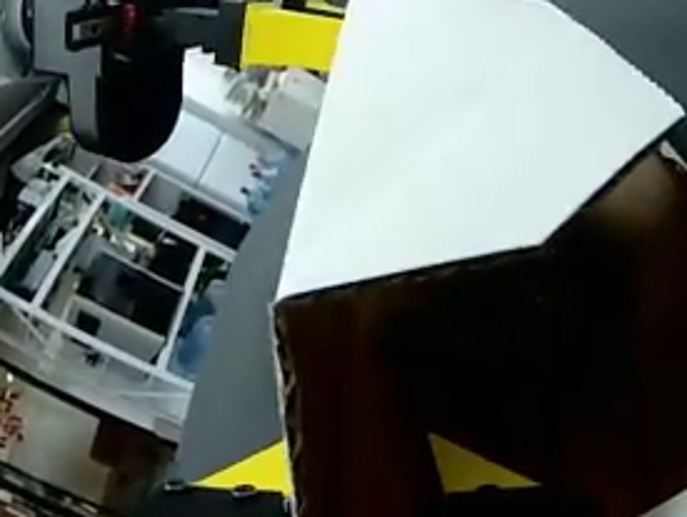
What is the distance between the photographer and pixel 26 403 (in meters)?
2.93

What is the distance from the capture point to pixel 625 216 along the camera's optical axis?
0.509ft

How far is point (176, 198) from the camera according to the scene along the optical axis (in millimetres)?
4073

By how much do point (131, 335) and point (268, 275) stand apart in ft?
9.16

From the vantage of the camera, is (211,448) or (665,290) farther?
(211,448)

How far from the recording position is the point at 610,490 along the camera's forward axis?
11.8cm

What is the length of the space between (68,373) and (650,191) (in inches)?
143.74

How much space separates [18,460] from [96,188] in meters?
2.59

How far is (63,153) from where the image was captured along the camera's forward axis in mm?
3808

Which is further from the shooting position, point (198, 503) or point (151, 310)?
point (151, 310)

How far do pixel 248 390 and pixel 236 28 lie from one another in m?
0.35

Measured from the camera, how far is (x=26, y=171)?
3.53m

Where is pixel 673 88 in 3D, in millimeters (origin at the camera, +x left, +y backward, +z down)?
(-121, -160, -63)

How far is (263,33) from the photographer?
18.3 cm

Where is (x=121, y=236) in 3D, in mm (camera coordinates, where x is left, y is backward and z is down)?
(1696, -3776, -166)

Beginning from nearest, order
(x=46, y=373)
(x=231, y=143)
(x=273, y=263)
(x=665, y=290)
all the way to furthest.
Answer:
(x=665, y=290)
(x=273, y=263)
(x=46, y=373)
(x=231, y=143)

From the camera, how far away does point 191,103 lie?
461.8cm

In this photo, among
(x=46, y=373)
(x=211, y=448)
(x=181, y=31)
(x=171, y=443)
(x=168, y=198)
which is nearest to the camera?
(x=181, y=31)

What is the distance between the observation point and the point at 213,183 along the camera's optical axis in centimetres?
417.0

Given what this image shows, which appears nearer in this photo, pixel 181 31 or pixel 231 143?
pixel 181 31

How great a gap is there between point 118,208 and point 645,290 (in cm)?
407.0

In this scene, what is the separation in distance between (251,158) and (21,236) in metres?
2.20

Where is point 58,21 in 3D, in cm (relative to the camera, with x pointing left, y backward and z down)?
(14.7, -22.2, -12.0)
